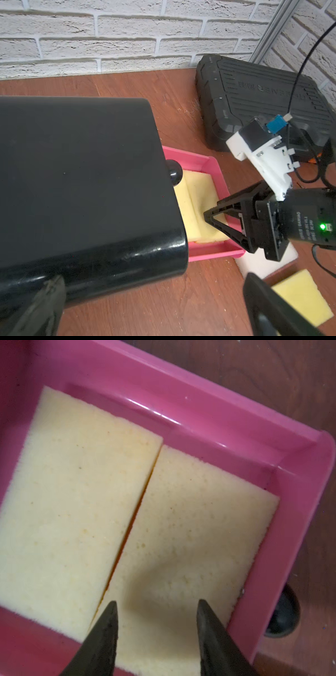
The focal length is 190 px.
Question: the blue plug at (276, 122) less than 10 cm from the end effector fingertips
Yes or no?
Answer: No

